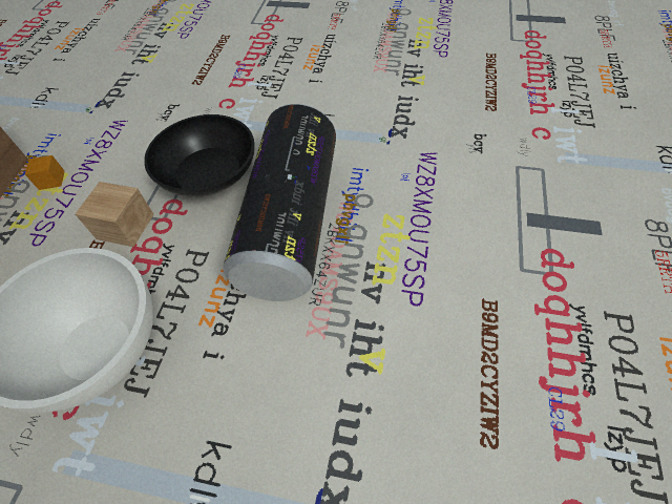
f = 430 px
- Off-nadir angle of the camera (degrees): 34 deg
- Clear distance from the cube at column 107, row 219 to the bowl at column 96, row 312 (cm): 3 centimeters
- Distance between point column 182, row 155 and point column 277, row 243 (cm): 16 centimeters
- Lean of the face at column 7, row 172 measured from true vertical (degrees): 0 deg
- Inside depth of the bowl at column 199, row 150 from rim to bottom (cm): 2 centimeters
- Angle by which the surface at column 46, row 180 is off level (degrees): 90 deg
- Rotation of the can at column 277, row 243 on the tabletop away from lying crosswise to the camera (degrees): 84 deg
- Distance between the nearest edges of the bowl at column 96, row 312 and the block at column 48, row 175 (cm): 11 centimeters
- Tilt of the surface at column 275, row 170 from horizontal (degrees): 6 deg
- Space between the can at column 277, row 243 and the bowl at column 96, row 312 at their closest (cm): 4 centimeters
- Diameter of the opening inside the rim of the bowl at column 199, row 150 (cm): 8 centimeters
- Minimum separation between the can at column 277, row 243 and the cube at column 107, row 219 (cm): 8 centimeters
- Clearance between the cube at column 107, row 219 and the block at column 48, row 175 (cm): 6 centimeters
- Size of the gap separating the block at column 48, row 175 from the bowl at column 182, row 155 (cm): 8 centimeters
